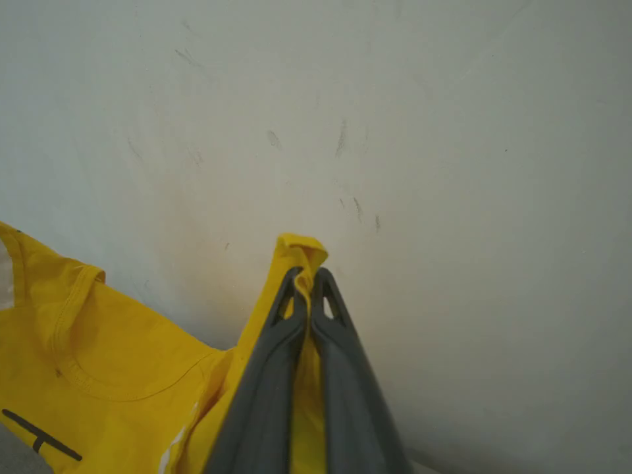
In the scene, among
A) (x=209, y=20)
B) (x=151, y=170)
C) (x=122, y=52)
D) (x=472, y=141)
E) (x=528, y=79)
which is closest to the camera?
(x=528, y=79)

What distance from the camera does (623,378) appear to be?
23.3 centimetres

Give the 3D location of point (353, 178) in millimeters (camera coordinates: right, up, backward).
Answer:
(30, 47, -257)

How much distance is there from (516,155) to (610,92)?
5.3 cm

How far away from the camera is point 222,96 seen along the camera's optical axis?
27.7cm

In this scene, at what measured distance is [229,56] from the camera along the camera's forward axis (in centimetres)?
25.7

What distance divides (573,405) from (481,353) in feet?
0.268

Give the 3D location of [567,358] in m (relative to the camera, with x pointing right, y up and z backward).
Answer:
(0.193, -0.093, -0.247)

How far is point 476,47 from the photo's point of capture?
0.185m

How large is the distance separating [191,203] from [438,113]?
0.268 metres

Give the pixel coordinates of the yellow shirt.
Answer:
(107, 356)

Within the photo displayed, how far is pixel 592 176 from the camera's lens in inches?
7.38

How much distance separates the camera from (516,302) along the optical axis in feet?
0.800

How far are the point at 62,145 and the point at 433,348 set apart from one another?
52.7cm

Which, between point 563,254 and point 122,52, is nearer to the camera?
point 563,254

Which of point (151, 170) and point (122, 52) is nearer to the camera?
point (122, 52)

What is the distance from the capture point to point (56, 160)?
0.456 metres

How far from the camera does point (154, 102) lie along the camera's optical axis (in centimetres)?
31.6
